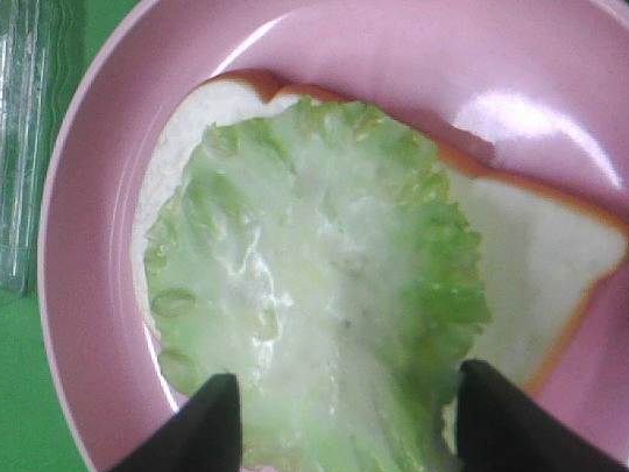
Determine the lateral and vertical displacement of the end effector required to align it with the white bread slice at [536, 267] in the gripper frame.
[A] 1.9 inches right, 0.7 inches up [B] 1.9 inches left, 0.7 inches up
-> [A] 1.9 inches right, 0.7 inches up
The white bread slice at [536, 267]: how far in front of the fingers, along the direction the hand points?
[A] 2.3 inches [B] 1.2 inches
-> [B] 1.2 inches
